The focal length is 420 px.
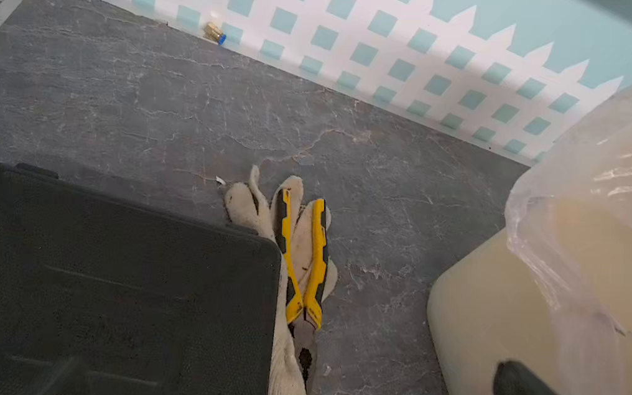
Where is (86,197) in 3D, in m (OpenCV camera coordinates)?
(-0.166, -0.001, 0.292)

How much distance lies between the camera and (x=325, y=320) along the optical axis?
40.1 centimetres

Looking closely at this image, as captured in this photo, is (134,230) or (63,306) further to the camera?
(134,230)

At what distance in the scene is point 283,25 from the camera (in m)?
0.536

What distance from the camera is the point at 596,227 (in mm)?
249

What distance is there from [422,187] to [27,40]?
1.568ft

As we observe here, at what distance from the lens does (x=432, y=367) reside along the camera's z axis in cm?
42.6

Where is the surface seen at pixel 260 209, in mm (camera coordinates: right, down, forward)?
(-52, 8, 391)

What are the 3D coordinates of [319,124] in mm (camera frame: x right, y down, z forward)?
(3, -89, 520)

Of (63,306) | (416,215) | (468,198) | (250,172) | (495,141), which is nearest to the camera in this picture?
(63,306)

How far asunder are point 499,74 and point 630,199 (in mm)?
405

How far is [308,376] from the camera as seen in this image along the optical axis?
34.9 cm

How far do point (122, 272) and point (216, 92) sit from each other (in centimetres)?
25.6

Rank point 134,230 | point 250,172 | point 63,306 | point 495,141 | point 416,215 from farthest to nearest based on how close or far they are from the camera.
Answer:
point 495,141 → point 416,215 → point 250,172 → point 134,230 → point 63,306

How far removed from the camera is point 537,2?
0.507 m

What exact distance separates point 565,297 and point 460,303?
0.135 metres

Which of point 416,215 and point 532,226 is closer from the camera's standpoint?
point 532,226

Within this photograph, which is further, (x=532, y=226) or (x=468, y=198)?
(x=468, y=198)

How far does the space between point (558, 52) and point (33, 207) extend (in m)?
0.618

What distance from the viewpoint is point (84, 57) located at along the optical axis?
42.0 centimetres

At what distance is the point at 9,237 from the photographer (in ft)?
0.845

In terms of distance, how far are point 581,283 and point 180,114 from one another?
37.4 centimetres

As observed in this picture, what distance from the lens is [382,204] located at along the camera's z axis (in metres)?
0.502
